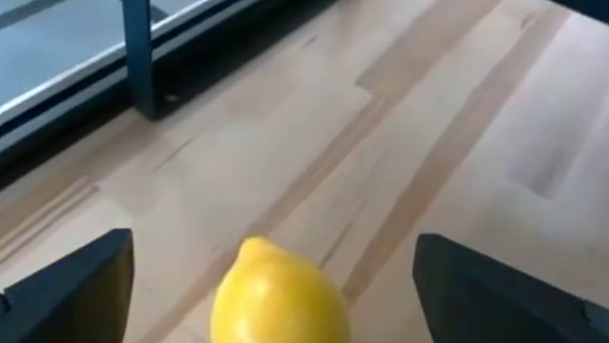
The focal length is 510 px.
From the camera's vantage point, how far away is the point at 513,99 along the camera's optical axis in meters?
0.310

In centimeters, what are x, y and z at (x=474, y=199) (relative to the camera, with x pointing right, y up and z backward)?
(7.8, -1.3, -25.2)

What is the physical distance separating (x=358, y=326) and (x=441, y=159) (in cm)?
10.6

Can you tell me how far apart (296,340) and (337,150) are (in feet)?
0.411

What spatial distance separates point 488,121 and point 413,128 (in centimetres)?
4.4

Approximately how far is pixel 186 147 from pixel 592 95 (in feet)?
0.793

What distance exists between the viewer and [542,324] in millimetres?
74

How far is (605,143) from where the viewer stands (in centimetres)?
29.5

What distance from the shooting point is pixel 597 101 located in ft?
1.055

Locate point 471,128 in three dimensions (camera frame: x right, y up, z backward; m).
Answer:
(0.087, 0.023, -0.286)

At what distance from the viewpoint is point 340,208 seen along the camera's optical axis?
0.766 ft

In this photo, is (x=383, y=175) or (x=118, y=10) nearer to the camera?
(x=383, y=175)

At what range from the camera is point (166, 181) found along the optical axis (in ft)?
0.739

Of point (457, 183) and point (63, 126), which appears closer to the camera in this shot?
point (63, 126)

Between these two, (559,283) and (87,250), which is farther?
(559,283)

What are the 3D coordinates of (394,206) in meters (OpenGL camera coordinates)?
(0.040, -0.016, -0.240)

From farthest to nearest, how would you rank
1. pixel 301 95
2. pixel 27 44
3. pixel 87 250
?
pixel 27 44
pixel 301 95
pixel 87 250

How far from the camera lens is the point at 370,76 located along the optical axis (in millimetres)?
301

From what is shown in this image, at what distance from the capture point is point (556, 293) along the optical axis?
0.082 m

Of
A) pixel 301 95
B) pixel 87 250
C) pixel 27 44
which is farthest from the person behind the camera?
pixel 27 44

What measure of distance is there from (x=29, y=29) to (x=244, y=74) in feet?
5.448

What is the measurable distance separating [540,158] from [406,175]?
76mm

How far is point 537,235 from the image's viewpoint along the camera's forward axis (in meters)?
0.244
